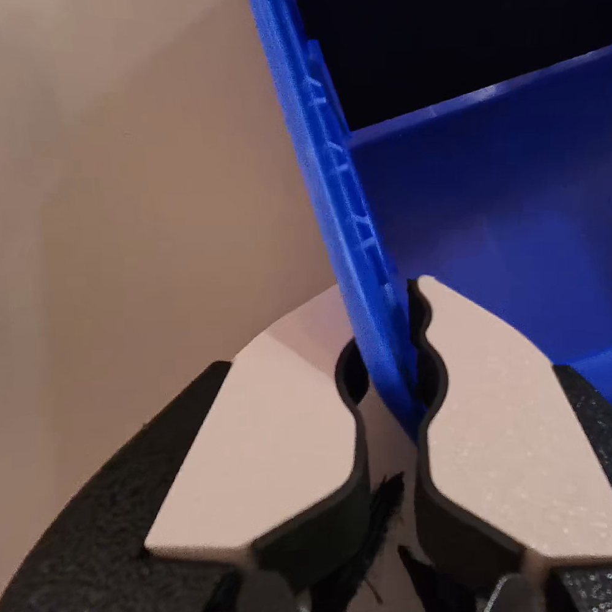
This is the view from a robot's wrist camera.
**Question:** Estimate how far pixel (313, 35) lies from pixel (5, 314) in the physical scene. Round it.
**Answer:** 18 cm

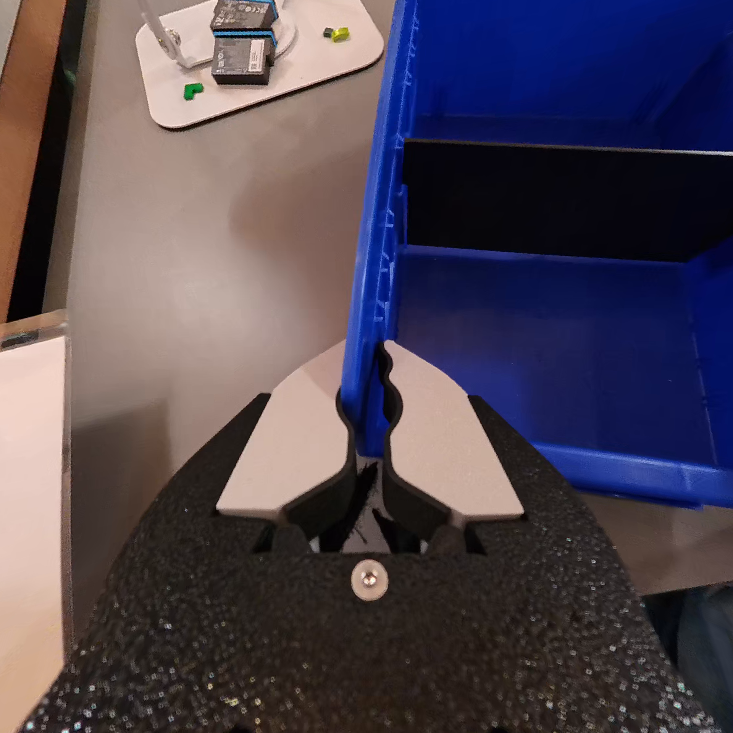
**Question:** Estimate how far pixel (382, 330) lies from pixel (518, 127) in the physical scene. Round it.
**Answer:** 24 cm

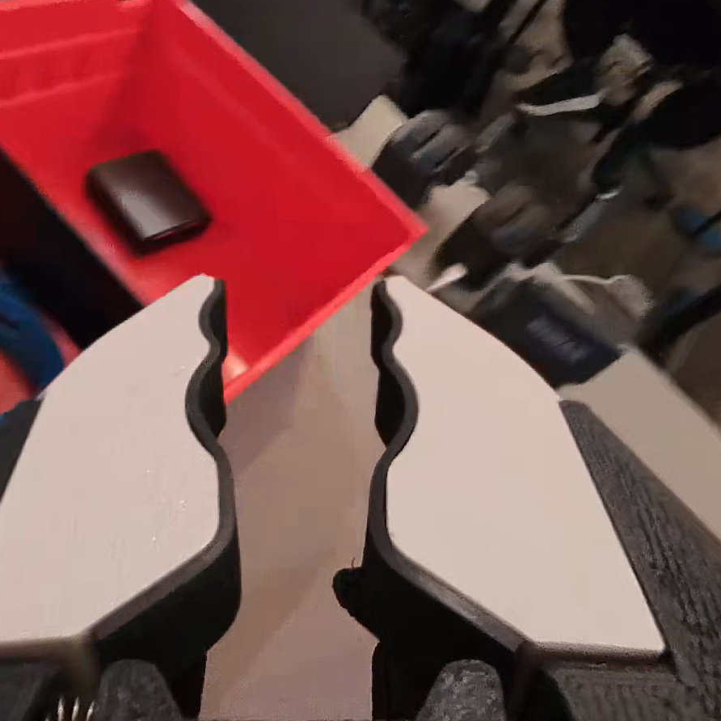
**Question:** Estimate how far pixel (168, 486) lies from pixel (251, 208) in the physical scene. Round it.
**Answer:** 33 cm

